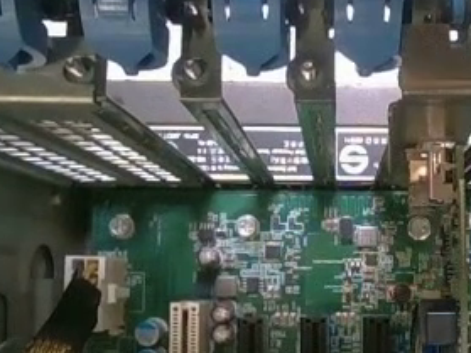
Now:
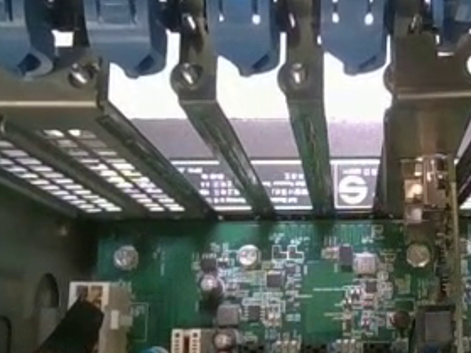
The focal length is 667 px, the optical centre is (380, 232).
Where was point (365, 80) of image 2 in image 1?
[379, 78]
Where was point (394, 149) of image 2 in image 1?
[401, 137]
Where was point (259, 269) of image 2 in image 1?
[257, 240]
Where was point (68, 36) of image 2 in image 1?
[61, 26]
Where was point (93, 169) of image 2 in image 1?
[88, 150]
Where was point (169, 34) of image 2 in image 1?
[171, 27]
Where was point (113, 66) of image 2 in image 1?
[112, 63]
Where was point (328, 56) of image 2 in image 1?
[339, 55]
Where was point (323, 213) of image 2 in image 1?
[323, 184]
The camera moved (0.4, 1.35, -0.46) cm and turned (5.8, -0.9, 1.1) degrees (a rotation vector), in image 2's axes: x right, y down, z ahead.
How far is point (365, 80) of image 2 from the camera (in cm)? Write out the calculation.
Same point in image 1: (379, 78)
Lens distortion: small
With the camera's turn undone = (379, 78) rotated by (-5.8, 0.9, -1.1) degrees = (387, 148)
Parallax in y = 148 − 80 = 68 px
Pixels from centre = 148 − 232 = -84 px
Depth = (focal length × move down − pixels from centre × move ahead) / parallax = (667 × 1.35 − (-84) × (-0.46)) / 68 = (900.45 − 38.64) / 68 = 861.81 / 68 = 12.7 cm
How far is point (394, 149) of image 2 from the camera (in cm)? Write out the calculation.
Same point in image 1: (401, 137)
Lens distortion: small
With the camera's turn undone = (401, 137) rotated by (-5.8, 0.9, -1.1) degrees = (410, 205)
Parallax in y = 205 − 149 = 56 px
Pixels from centre = 205 − 232 = -27 px
Depth = (focal length × move down − pixels from centre × move ahead) / parallax = (667 × 1.35 − (-27) × (-0.46)) / 56 = (900.45 − 12.42) / 56 = 888.03 / 56 = 15.9 cm
